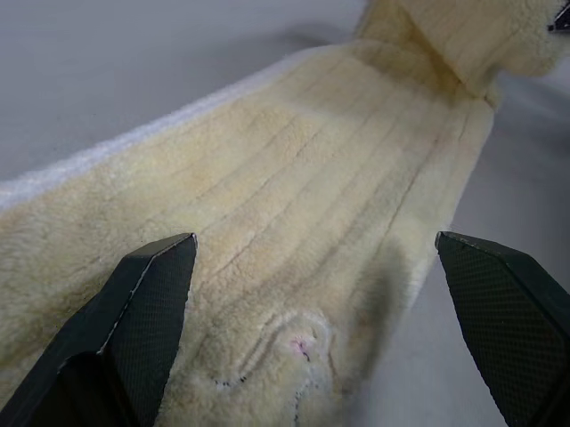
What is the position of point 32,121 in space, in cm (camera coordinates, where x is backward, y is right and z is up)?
(-13.0, -9.6, 3.6)

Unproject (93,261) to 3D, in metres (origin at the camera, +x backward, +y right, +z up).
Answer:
(-0.088, -0.049, -0.012)

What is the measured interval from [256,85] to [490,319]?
13.7 cm

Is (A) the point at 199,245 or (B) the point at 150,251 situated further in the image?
(A) the point at 199,245

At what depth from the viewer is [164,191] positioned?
0.358 feet

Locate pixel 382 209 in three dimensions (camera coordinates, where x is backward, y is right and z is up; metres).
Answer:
(-0.131, 0.036, 0.002)

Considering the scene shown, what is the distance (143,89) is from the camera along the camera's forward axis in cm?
16.2

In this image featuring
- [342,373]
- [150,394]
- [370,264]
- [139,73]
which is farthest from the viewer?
[139,73]

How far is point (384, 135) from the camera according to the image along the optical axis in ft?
0.544

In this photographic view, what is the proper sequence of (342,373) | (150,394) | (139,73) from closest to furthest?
1. (150,394)
2. (342,373)
3. (139,73)

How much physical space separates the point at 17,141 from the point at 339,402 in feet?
0.434

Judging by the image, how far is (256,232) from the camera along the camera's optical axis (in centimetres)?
11.0

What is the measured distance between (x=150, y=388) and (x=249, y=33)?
9.05 inches

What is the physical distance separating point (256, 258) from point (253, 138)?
0.053m

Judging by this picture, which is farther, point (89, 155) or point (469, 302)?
point (89, 155)

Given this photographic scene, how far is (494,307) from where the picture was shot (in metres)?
0.074

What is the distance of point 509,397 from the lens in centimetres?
6.9

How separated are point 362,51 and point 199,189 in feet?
0.538

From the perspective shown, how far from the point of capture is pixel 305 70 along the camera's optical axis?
7.44 inches

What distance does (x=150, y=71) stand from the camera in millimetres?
175

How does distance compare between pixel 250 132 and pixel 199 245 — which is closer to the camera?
pixel 199 245

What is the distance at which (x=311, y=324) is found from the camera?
0.307 feet

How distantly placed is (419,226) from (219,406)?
92mm
